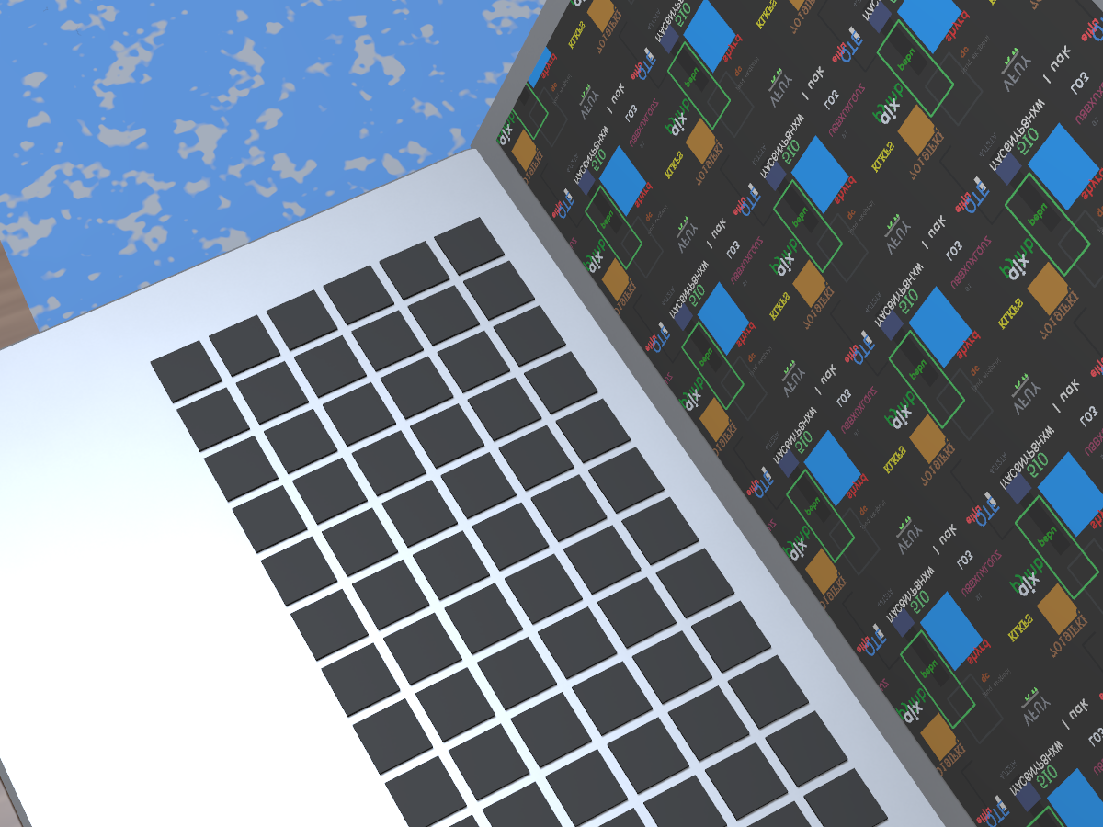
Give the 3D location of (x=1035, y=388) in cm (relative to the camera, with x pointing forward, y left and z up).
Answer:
(52.9, -11.8, 0.6)

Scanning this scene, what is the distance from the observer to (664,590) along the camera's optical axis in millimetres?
606

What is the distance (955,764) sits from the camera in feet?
1.851

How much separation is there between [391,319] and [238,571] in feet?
0.307

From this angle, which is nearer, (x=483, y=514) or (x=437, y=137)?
(x=483, y=514)

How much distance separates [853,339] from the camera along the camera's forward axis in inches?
22.56

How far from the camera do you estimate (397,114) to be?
2.339 ft

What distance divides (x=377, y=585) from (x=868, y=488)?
13.8cm

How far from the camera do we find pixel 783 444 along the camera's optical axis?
0.598 m

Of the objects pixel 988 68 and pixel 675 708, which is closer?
pixel 988 68

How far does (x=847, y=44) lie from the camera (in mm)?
562

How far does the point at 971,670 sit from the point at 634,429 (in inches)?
5.08

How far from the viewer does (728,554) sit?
612 millimetres

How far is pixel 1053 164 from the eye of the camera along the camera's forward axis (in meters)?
0.516

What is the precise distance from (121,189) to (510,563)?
7.51 inches

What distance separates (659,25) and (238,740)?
0.231m

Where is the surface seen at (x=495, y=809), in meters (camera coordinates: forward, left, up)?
(0.570, 0.015, -0.104)

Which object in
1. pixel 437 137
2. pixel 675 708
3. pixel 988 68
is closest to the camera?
pixel 988 68

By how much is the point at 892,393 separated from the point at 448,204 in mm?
175

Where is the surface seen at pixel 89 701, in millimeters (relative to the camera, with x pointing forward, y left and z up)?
(586, 125, -78)

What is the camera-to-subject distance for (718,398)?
24.24 inches

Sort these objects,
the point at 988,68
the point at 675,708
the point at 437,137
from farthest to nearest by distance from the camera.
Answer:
the point at 437,137
the point at 675,708
the point at 988,68
